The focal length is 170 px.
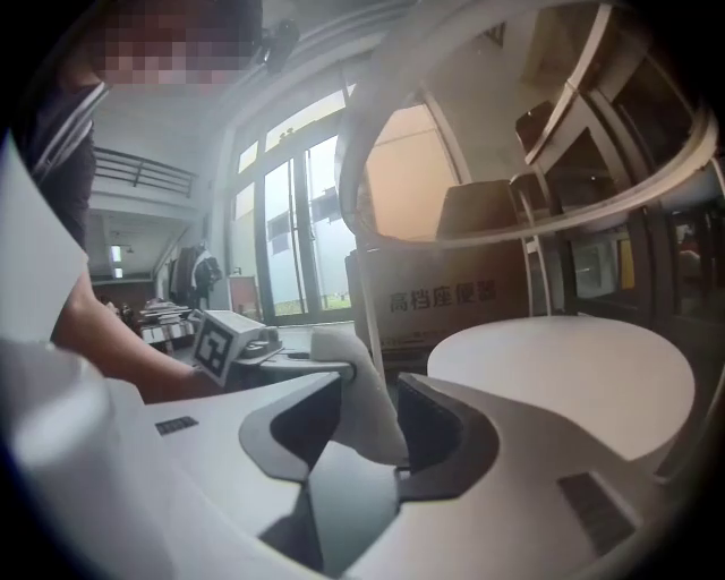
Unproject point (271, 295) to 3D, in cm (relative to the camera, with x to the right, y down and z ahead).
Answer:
(-132.7, 5.5, 222.8)

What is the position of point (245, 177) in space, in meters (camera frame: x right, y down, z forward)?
(-2.141, -2.020, 2.346)

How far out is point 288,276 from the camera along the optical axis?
6.914ft

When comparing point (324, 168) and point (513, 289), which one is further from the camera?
point (324, 168)

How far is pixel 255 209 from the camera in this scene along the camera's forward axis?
2.253m

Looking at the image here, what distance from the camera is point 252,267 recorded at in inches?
92.40

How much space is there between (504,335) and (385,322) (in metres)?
0.416

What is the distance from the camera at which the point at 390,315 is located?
0.654 m

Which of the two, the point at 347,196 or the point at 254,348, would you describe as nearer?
the point at 347,196

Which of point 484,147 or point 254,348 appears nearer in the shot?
point 254,348

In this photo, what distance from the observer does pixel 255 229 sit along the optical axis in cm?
226.1

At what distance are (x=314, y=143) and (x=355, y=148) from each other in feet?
8.847

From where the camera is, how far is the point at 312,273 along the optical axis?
6.465 feet

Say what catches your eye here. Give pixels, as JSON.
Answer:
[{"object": "cloth", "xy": [361, 391]}]

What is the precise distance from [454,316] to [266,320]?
2.465m

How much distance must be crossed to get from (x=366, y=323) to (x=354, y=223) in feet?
1.697

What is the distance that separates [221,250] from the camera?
2.473 meters

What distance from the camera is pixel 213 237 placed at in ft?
7.648
